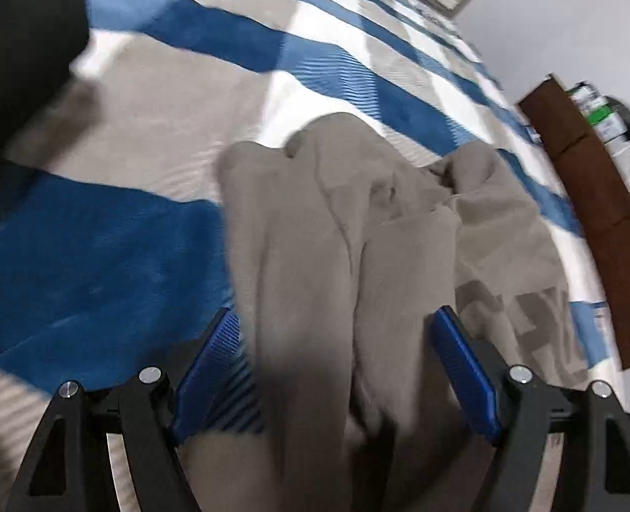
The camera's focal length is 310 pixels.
Find the depth of pixel (340, 90). Measure in mm. No need to be exact. Leave out the unit.
323

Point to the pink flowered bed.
Not found.

What depth does the camera see pixel (178, 396) at in mm? No need to be exact. Leave out the unit.
68

